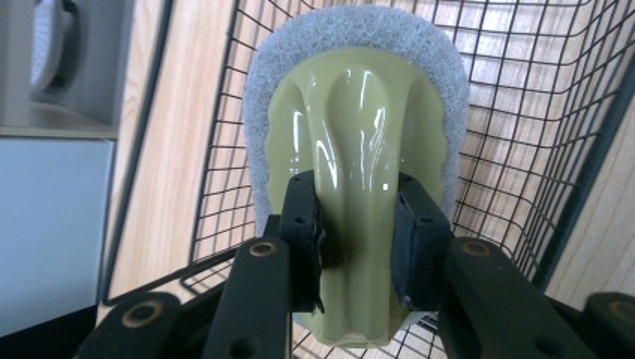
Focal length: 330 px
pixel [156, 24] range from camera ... 288 mm.
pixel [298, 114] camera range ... 94 mm.
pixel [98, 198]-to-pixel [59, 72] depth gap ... 251 mm.
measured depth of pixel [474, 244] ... 73 mm.
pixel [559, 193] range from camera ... 159 mm.
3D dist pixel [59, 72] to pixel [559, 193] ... 1894 mm.
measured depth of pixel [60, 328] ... 1142 mm.
